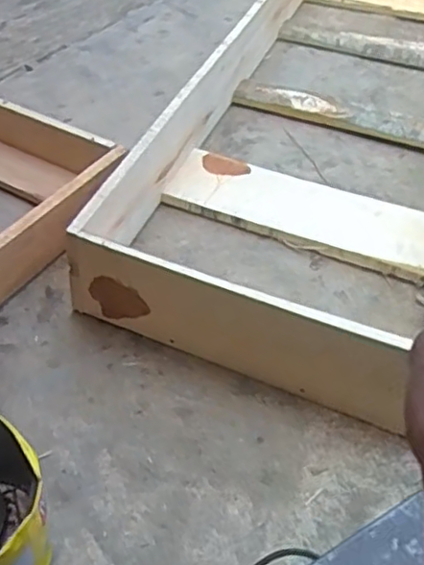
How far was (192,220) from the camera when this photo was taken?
1030 mm

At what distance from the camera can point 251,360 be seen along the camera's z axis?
0.82 meters

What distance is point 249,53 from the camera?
4.145 feet

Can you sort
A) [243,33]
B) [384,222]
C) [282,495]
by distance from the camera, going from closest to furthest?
[282,495], [384,222], [243,33]

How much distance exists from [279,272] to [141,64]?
0.68m

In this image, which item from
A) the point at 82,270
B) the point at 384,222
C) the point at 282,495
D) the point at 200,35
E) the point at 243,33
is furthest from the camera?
the point at 200,35

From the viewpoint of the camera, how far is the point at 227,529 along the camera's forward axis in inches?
27.81

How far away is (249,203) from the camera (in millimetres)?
1049

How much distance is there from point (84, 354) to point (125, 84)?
2.100 feet

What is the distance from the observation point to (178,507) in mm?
719

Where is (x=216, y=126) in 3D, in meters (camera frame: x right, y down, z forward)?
(0.008, -0.301, 1.203)

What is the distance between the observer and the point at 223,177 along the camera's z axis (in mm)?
1077

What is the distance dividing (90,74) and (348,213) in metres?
0.66

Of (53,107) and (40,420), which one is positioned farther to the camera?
(53,107)

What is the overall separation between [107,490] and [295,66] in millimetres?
1056

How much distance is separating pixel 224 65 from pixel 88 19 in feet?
1.70

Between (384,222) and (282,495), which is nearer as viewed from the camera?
(282,495)

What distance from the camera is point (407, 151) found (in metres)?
1.22

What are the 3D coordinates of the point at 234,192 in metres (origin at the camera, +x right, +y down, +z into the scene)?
(0.037, -0.150, 1.052)

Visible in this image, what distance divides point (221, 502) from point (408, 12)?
1.33 metres

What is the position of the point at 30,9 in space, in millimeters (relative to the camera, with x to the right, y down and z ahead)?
(-453, -680, 1505)

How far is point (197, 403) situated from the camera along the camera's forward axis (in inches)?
31.76

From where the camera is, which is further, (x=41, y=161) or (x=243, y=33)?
(x=243, y=33)
